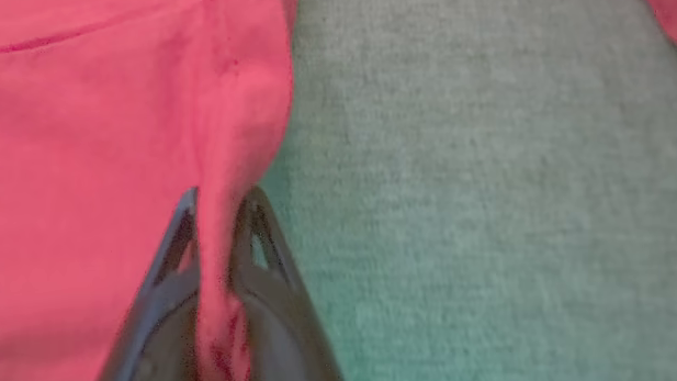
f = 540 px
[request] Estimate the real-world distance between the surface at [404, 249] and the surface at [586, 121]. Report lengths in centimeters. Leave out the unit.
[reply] 5.3
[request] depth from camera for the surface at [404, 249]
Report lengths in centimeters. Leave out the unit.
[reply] 12.6
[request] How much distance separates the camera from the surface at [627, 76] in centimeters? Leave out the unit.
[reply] 14.2
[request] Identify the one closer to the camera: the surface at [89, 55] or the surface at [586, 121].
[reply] surface at [89, 55]
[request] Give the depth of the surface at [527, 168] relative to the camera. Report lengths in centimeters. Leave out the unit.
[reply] 13.3
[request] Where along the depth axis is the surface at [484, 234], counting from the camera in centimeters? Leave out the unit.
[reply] 12.9
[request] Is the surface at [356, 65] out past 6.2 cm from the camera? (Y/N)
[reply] Y
